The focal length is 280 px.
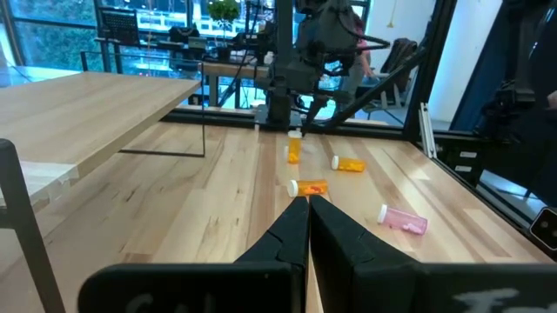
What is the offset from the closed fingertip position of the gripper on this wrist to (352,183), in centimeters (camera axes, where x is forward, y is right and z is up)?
(40.8, 12.0, -2.6)

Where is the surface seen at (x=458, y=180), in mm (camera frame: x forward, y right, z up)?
(568, 359, -43)

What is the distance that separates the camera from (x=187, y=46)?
4254 millimetres

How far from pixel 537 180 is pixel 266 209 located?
10.004 ft

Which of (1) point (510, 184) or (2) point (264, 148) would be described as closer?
(2) point (264, 148)

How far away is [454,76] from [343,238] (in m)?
3.941

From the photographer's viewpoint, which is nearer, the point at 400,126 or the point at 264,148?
the point at 264,148

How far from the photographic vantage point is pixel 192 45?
421.8 centimetres

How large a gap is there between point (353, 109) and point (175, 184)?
49.3 centimetres

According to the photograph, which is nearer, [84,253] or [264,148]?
[84,253]

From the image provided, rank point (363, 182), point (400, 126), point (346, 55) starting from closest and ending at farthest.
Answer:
point (346, 55)
point (363, 182)
point (400, 126)

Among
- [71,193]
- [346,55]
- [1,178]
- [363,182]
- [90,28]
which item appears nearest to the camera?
[1,178]

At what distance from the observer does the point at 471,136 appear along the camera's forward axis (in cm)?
79.5

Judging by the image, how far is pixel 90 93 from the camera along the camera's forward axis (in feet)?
1.211

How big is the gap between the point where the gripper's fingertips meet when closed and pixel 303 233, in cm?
3.7

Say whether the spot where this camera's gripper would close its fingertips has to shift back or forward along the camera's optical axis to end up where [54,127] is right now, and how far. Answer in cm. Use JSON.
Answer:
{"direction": "forward", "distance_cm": 15.1}

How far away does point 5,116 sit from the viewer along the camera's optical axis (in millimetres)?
281

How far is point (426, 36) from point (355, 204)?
493mm

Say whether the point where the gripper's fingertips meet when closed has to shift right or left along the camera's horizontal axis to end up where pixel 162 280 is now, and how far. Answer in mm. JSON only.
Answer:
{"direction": "left", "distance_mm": 25}

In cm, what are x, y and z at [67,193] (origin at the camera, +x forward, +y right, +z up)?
(40.7, -31.2, -5.0)

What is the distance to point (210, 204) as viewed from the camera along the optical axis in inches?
16.42

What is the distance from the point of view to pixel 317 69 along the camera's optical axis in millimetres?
503

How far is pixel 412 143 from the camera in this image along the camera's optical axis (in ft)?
2.530

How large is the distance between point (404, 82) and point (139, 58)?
14.469 feet

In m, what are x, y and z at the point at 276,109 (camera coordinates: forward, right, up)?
(0.738, -0.013, 0.131)

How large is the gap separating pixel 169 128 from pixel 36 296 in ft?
1.619

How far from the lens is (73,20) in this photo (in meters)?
3.989
